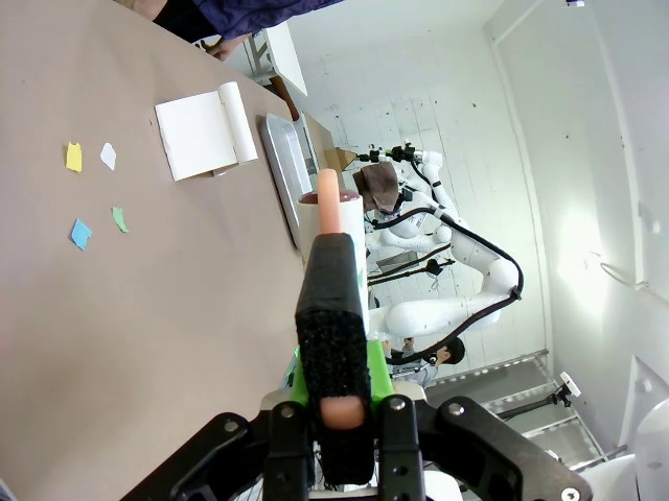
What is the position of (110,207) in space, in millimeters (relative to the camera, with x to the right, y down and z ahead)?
(-216, -59, 304)

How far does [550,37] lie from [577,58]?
0.409 m

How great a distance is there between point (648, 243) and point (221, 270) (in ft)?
8.270

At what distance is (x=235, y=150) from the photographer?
457 millimetres

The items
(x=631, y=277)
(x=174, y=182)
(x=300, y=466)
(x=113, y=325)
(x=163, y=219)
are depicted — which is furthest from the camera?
(x=631, y=277)

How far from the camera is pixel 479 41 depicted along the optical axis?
11.574 feet

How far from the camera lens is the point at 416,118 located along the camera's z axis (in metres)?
3.949

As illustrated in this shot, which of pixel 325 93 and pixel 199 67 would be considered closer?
pixel 199 67

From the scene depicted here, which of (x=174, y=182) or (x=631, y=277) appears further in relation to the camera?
(x=631, y=277)

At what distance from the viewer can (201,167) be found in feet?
1.445

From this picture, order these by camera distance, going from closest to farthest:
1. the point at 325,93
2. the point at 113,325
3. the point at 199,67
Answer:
the point at 113,325
the point at 199,67
the point at 325,93

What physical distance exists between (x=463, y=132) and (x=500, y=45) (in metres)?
1.079

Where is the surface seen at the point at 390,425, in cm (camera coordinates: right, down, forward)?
(1.3, 4.2, 9.6)

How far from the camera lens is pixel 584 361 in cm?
308.6

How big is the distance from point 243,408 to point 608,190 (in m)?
2.797

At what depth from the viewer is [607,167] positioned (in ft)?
6.998

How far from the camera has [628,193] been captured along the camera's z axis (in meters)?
1.935

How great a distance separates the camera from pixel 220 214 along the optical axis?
21.16 inches

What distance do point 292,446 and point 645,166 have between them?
2520 mm

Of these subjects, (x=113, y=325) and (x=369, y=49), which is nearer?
(x=113, y=325)

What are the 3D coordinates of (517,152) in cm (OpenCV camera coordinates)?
(195.3, -130.5, 373.9)

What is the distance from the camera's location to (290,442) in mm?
92

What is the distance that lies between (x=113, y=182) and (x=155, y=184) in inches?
2.93
